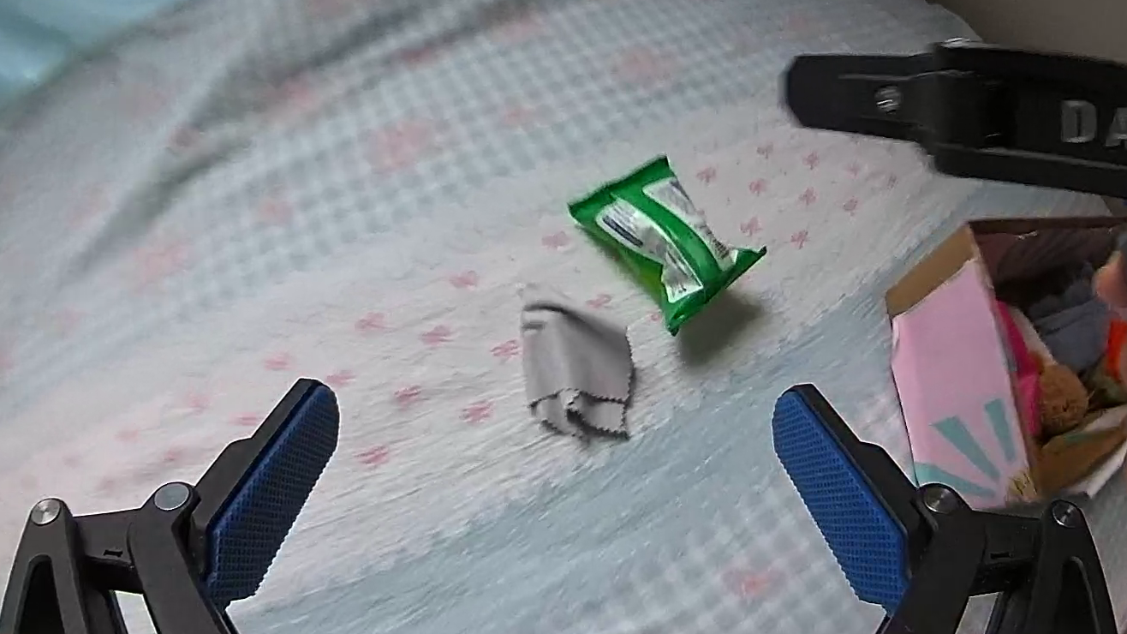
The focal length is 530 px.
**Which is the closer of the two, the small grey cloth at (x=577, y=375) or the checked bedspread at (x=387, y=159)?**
small grey cloth

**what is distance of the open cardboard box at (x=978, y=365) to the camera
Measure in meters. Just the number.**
0.226

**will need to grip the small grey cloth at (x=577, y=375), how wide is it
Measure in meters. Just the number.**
0.060

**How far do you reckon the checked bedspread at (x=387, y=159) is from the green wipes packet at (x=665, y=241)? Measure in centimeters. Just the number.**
19.1

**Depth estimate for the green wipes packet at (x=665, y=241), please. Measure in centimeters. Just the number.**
28.6

